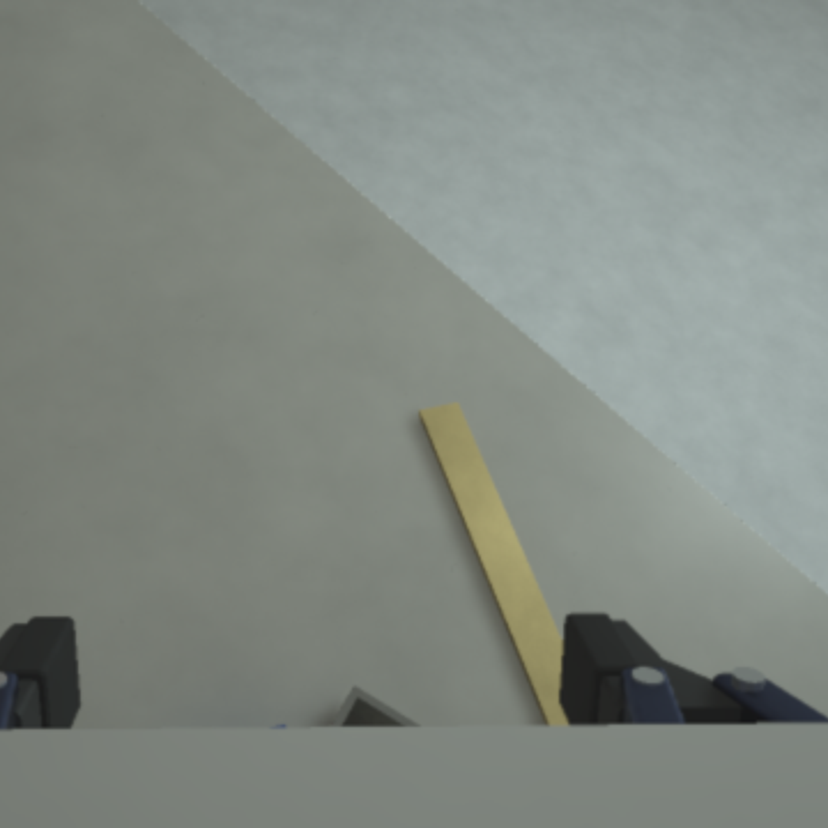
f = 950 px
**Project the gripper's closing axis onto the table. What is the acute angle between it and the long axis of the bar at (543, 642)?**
73°

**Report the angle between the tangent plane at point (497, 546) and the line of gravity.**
90°

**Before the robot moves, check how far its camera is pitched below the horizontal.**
56°

